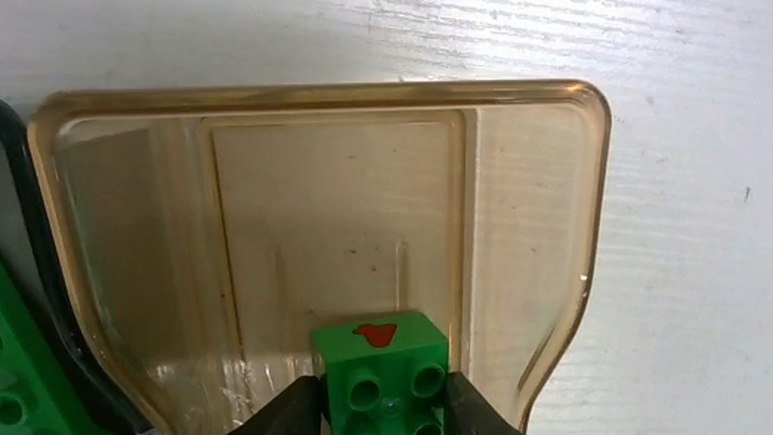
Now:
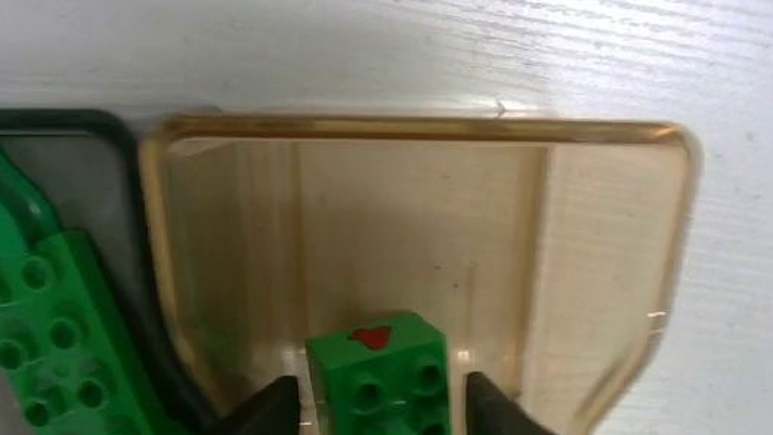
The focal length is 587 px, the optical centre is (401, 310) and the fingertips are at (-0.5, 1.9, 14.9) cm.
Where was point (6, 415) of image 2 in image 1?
out of view
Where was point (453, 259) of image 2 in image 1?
[383, 242]
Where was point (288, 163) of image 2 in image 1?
[203, 150]
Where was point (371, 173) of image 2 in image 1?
[292, 155]
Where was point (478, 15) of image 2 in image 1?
out of view
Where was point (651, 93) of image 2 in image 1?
[551, 62]
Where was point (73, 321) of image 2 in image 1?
out of view
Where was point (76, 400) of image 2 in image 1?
out of view
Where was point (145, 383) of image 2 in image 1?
[69, 395]
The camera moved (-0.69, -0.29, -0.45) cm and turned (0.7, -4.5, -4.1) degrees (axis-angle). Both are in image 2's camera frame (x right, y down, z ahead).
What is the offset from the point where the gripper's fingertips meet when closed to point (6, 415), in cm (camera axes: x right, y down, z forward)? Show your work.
Match in image 1: out of view, so can't triangulate
Depth by eye ≈ 17.6 cm
Right of the camera ≈ -12.0 cm
Down from the camera ≈ 3.2 cm
From the fingertips = (right, down, depth) - fingertips = (-12.0, 3.2, 17.6) - (-0.5, 1.9, 14.9) = (-11.5, 1.3, 2.7) cm
Is that point where the fingertips would close? no
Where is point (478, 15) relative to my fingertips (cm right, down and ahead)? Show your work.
Match in image 1: out of view, so can't triangulate
Depth by eye ≈ 13.4 cm
Right of the camera = (x - centre x) · depth / focal length = (478 - 401) · 13.4 / 587 = 1.8 cm
Down from the camera = (y - centre y) · depth / focal length = (15 - 310) · 13.4 / 587 = -6.7 cm
From the fingertips = (right, down, depth) - fingertips = (1.8, -6.7, 13.4) - (-0.5, 1.9, 14.9) = (2.3, -8.6, -1.5) cm
Is that point where the fingertips would close? no
